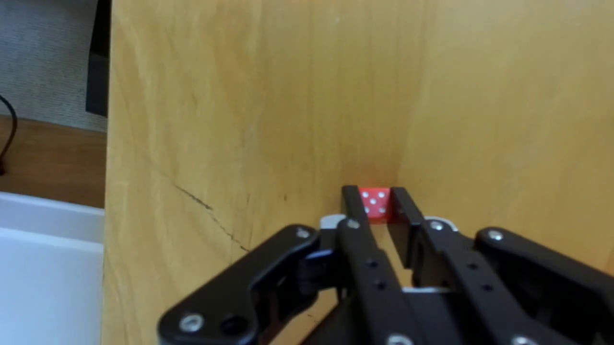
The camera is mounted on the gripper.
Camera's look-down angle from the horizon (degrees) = 76
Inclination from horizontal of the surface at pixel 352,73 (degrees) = 0
